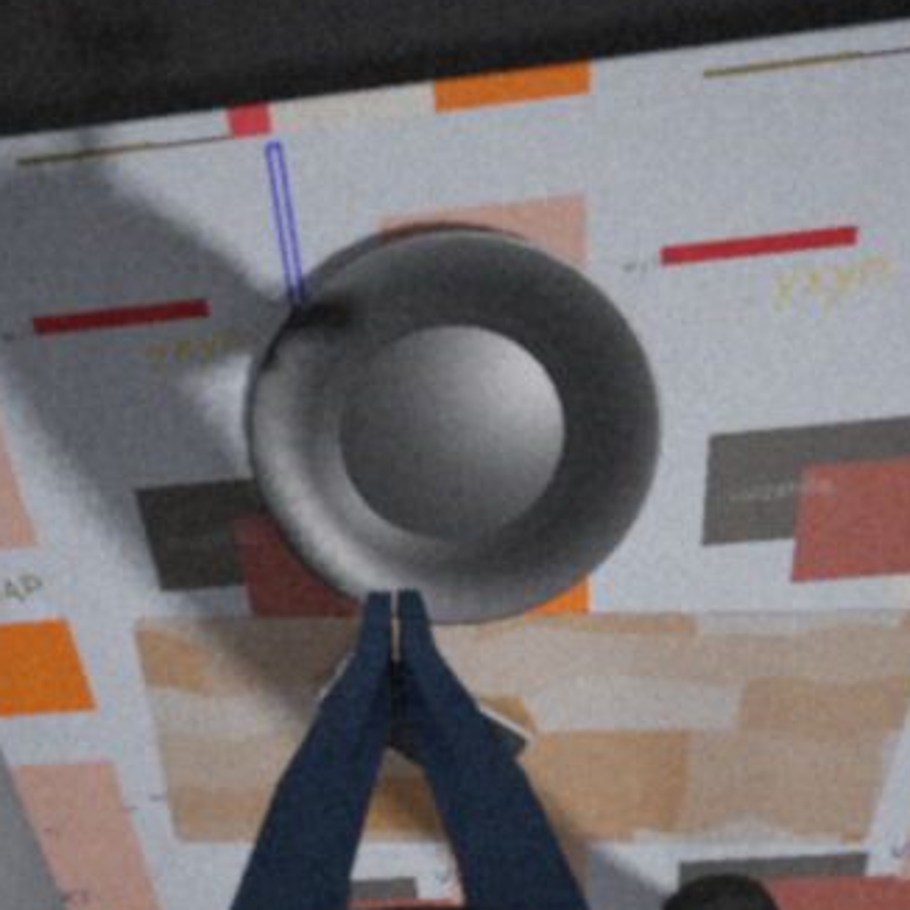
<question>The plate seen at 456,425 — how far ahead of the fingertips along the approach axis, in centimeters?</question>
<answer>20.9</answer>
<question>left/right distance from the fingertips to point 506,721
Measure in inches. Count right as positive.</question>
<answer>3.3</answer>
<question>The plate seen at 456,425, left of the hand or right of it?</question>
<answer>right</answer>
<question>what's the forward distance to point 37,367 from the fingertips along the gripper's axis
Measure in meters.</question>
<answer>0.224</answer>
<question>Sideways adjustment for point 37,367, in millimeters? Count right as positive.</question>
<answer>-206</answer>
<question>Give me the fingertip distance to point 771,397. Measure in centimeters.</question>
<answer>30.6</answer>
